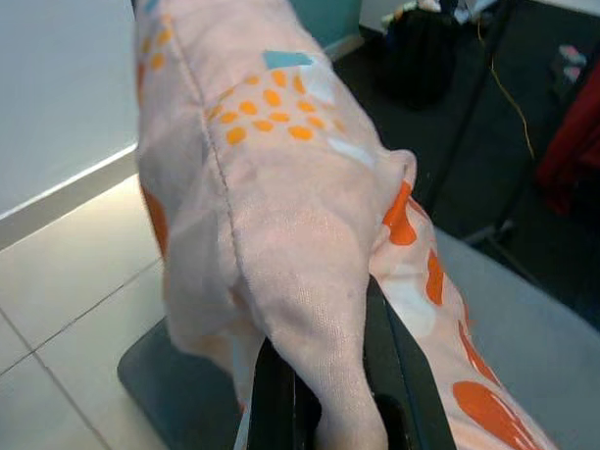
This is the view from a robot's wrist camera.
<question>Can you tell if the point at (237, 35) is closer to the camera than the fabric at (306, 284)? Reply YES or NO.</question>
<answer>NO</answer>
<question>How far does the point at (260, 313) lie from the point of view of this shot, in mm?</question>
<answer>69 millimeters</answer>
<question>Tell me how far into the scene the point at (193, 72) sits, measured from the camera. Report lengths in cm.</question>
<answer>15.6 centimeters</answer>
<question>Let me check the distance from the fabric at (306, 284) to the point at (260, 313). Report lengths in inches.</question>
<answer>0.4 inches</answer>
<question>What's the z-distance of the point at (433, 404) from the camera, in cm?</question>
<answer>6.5 centimeters</answer>
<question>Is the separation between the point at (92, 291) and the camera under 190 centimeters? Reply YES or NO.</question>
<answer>YES</answer>
